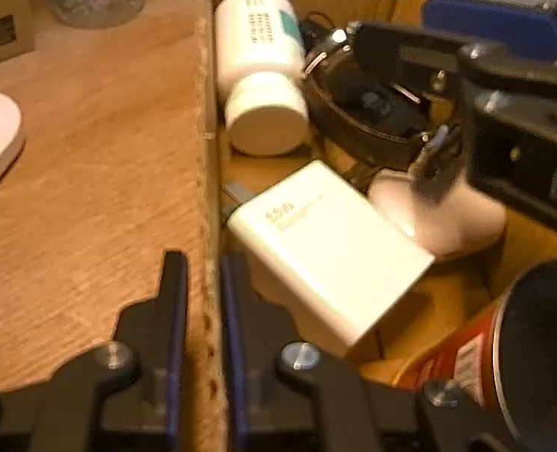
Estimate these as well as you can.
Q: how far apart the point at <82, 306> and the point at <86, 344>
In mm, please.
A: 15
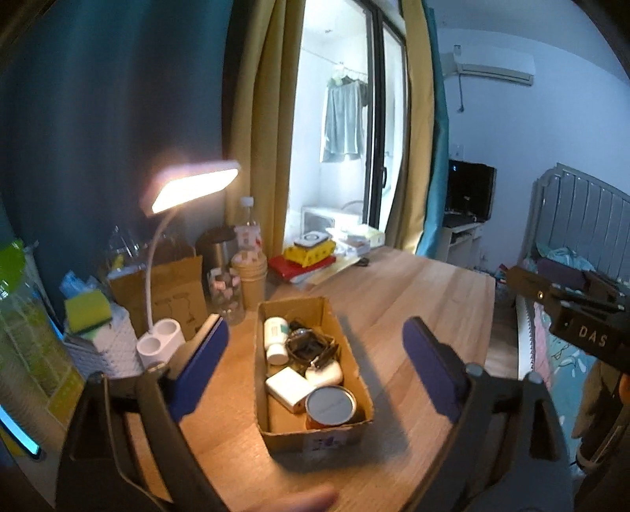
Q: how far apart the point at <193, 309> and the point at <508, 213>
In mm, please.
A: 2378
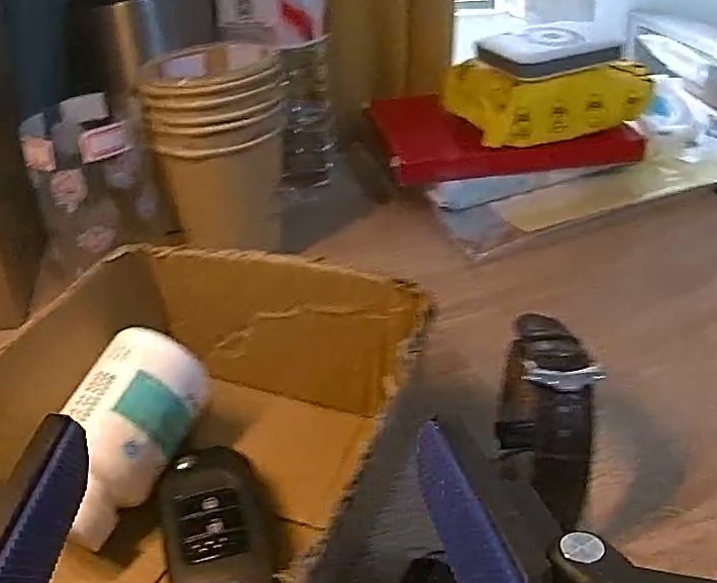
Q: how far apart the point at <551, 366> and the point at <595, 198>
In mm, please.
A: 232
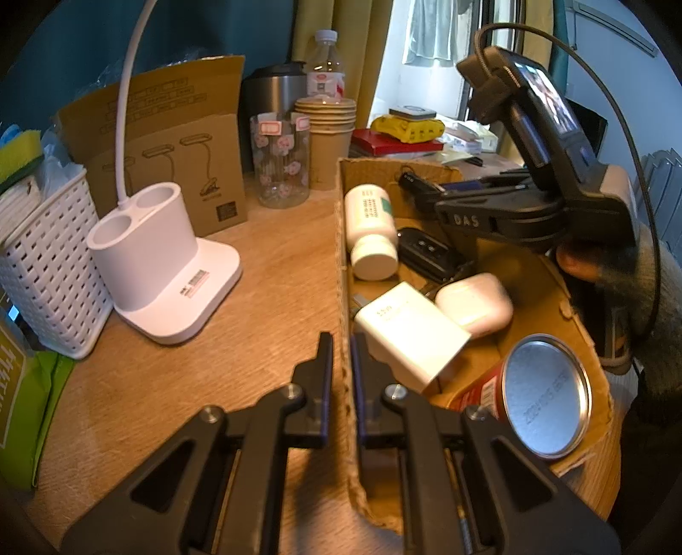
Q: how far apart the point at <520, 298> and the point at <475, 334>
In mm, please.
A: 41
